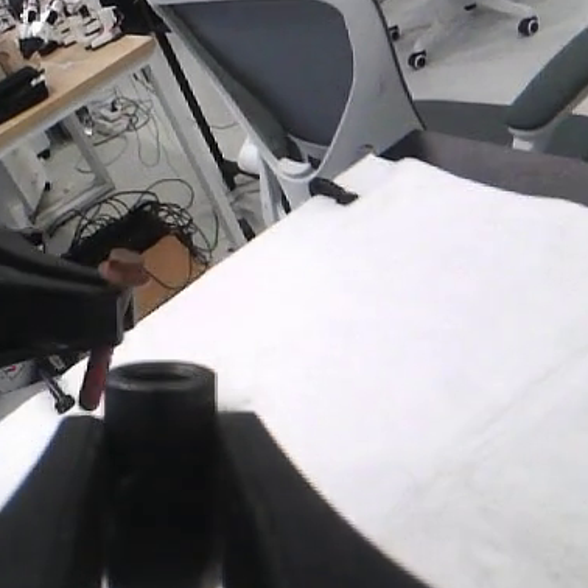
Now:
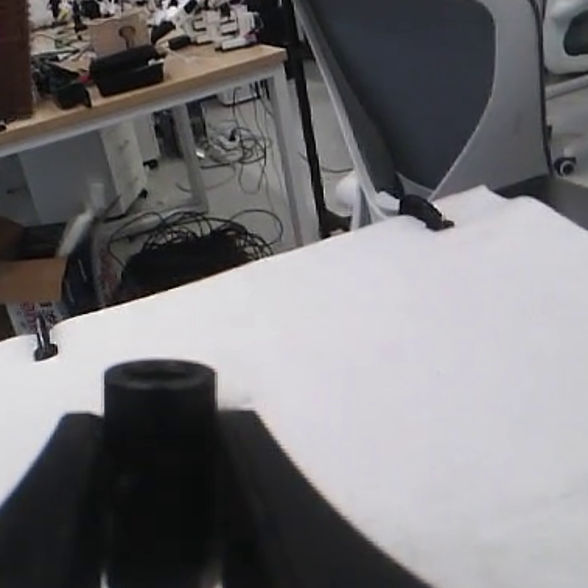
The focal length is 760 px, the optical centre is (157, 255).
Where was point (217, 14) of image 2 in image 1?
[78, 18]
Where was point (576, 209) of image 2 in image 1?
[451, 158]
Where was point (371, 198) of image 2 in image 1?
[273, 165]
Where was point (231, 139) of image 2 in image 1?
[112, 110]
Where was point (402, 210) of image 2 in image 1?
[313, 191]
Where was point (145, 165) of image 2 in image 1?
[39, 158]
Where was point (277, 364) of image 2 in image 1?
[263, 363]
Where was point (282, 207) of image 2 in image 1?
[183, 168]
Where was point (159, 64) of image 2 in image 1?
[41, 82]
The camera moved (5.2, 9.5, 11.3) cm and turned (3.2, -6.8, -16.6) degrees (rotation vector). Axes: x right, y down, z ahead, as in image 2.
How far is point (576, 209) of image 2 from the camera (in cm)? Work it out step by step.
In image 1: (451, 158)
Lens distortion: small
Corrected for the turn = (451, 158) rotated by (-3.2, 6.8, 16.6) degrees = (569, 302)
Shift in y = 302 − 209 = 93 px
Pixels from centre = 302 − 255 = 47 px
Depth = (focal length × move down − pixels from centre × move ahead) ÷ shift = (760 × 9.5 − 47 × 11.3) ÷ 93 = (7220 − 531.1) ÷ 93 = 6688.9 ÷ 93 = 71.9 cm
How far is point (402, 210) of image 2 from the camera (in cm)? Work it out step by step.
In image 1: (313, 191)
Lens distortion: small
Corrected for the turn = (313, 191) rotated by (-3.2, 6.8, 16.6) degrees = (414, 294)
Shift in y = 294 − 210 = 84 px
Pixels from centre = 294 − 255 = 39 px
Depth = (focal length × move down − pixels from centre × move ahead) ÷ shift = (760 × 9.5 − 39 × 11.3) ÷ 84 = (7220 − 440.7) ÷ 84 = 6779.3 ÷ 84 = 80.7 cm
